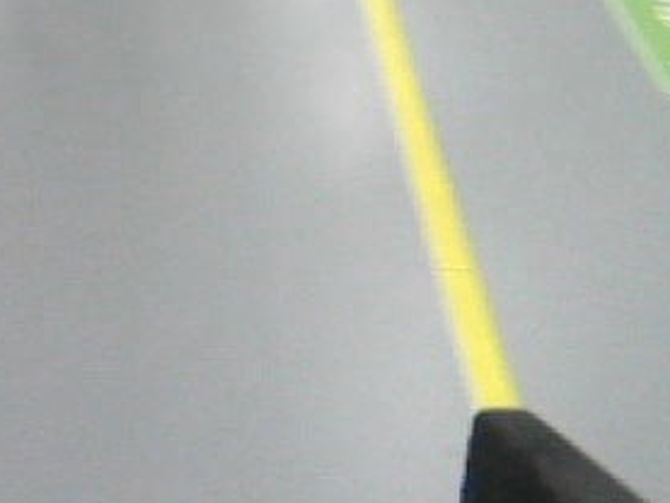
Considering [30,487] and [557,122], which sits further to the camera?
[557,122]

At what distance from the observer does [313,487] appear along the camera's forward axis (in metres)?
1.389

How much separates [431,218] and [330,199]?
0.507ft

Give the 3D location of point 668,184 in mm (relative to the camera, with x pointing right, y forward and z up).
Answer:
(529, 2014, 109)

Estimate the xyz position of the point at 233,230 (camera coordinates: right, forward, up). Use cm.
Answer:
(-14.7, 174.2, 3.0)

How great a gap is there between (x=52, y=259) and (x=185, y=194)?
254mm

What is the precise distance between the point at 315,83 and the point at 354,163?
24.6 cm

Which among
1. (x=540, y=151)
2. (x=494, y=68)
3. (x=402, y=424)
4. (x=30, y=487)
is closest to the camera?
(x=30, y=487)

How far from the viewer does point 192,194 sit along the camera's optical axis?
70.52 inches

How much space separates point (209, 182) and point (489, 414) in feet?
5.603

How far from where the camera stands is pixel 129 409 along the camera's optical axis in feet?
4.694

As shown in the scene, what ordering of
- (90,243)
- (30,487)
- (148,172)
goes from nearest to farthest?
(30,487) → (90,243) → (148,172)

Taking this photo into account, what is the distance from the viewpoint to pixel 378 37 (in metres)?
2.274

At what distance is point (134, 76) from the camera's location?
203.7 cm

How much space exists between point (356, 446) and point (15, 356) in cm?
43.4

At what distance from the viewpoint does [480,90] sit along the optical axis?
2167mm

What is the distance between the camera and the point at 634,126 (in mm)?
2143

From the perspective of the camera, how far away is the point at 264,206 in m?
1.797

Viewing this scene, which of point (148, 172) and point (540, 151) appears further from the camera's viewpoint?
point (540, 151)

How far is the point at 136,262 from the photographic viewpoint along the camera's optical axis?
1.647m

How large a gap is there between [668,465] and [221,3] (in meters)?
1.236

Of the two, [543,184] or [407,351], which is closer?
[407,351]

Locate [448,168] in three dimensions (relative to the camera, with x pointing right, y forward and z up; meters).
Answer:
(0.181, 1.957, 0.135)
